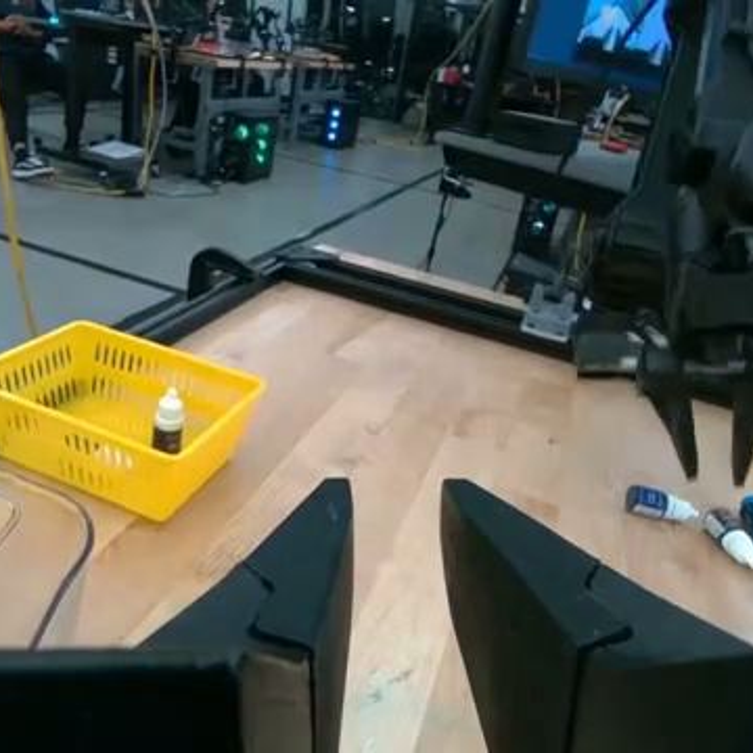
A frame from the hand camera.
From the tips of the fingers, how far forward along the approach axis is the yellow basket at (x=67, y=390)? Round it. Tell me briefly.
Roughly 35cm ahead of the tips.
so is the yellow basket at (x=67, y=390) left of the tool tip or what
Yes.
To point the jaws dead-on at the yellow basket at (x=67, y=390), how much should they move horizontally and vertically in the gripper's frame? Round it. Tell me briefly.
Shift 20cm left and 11cm down.
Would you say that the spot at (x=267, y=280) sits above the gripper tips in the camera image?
Yes.
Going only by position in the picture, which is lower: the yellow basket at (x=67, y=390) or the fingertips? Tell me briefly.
The fingertips are lower in the picture.
